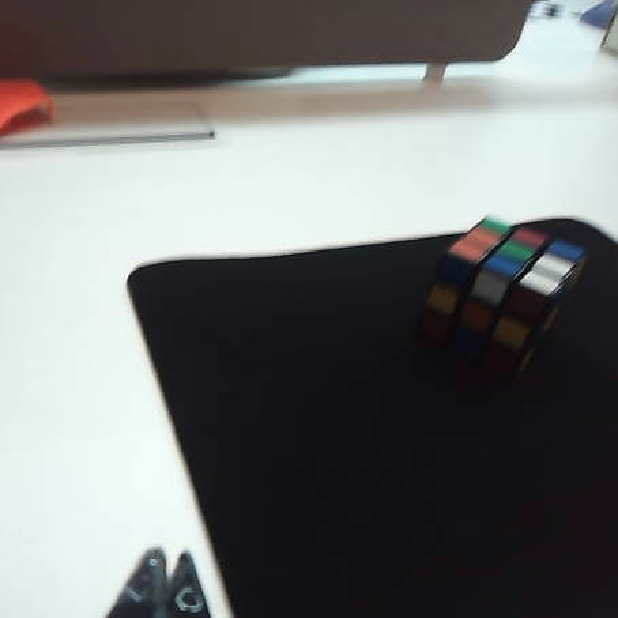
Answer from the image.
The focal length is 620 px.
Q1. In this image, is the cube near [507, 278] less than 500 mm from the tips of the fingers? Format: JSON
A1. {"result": true}

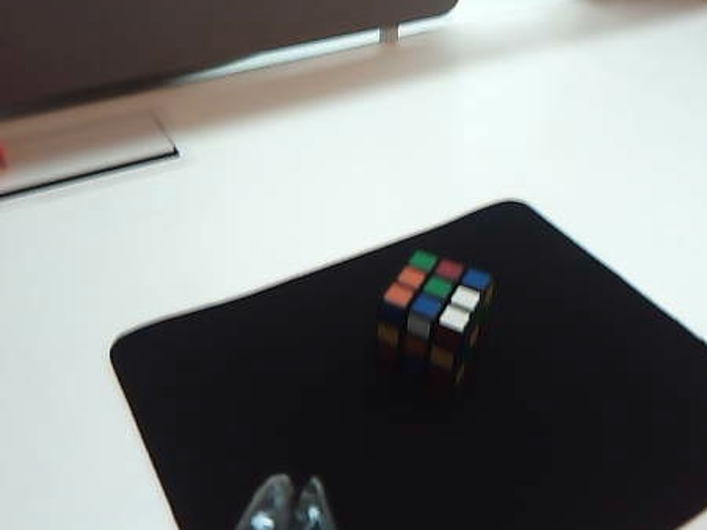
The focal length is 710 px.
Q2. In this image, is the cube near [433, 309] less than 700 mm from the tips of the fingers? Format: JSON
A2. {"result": true}

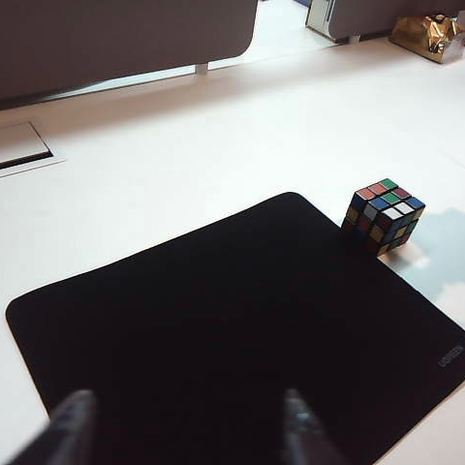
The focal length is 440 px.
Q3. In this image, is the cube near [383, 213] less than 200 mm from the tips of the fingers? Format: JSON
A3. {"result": false}

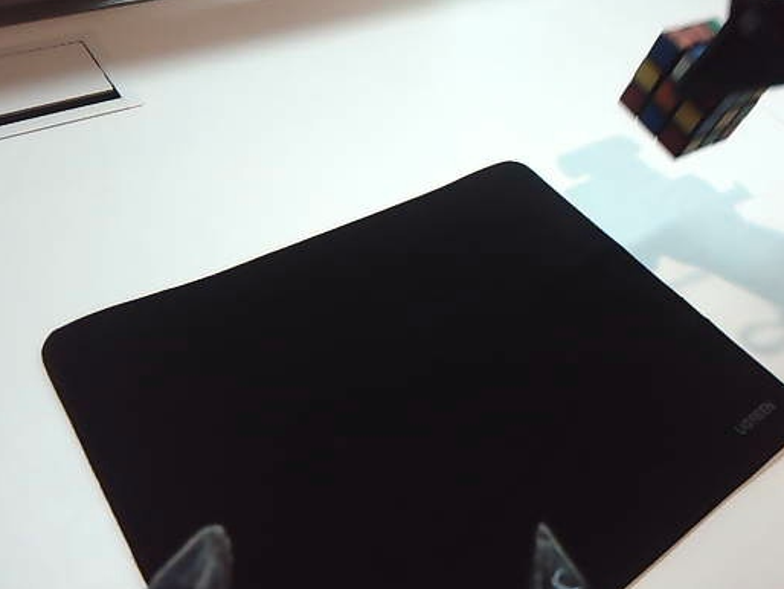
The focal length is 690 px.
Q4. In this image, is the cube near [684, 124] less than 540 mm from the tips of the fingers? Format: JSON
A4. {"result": true}

